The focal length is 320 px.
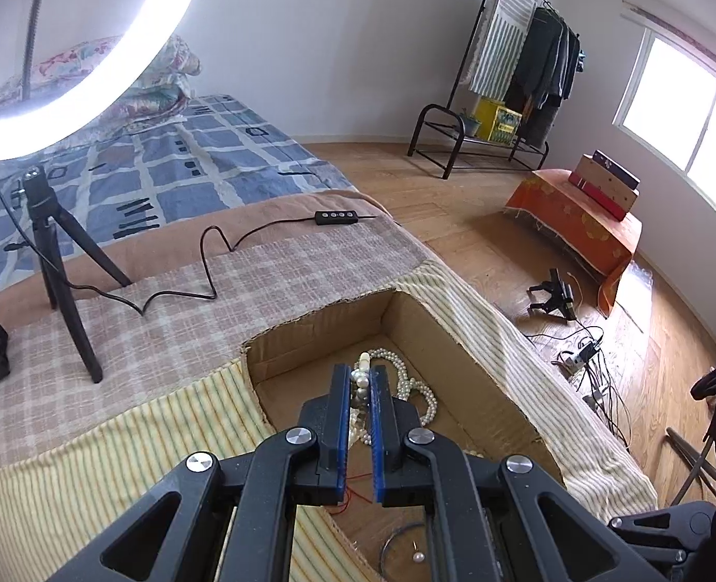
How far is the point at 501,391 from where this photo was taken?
244 millimetres

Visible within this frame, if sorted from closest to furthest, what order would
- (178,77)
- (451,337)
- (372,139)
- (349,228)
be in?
(451,337) < (349,228) < (178,77) < (372,139)

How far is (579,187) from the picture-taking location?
55.41 inches

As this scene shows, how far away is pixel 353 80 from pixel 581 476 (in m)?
1.873

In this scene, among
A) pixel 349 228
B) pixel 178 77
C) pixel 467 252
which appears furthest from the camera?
pixel 467 252

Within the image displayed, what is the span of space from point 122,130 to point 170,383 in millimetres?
853

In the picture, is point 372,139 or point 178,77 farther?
point 372,139

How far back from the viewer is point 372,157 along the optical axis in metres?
1.660

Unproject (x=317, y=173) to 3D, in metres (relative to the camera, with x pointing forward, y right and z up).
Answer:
(0.637, -0.085, 0.246)

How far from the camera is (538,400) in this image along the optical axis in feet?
1.041

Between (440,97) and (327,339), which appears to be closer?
(327,339)

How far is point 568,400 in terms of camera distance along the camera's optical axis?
322 millimetres

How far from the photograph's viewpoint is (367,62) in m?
1.437

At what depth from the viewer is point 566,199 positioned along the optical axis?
1236 mm

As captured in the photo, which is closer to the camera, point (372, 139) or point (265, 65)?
point (265, 65)

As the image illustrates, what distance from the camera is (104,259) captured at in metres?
0.261

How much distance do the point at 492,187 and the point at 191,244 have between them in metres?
1.892

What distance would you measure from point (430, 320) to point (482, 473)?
0.225 metres

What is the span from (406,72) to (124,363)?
6.649 feet

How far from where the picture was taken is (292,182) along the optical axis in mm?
587

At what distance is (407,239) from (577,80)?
2.908 metres

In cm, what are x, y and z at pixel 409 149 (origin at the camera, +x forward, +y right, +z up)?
(180.6, 31.7, 86.7)

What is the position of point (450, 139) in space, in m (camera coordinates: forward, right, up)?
(2.108, 0.686, 1.125)
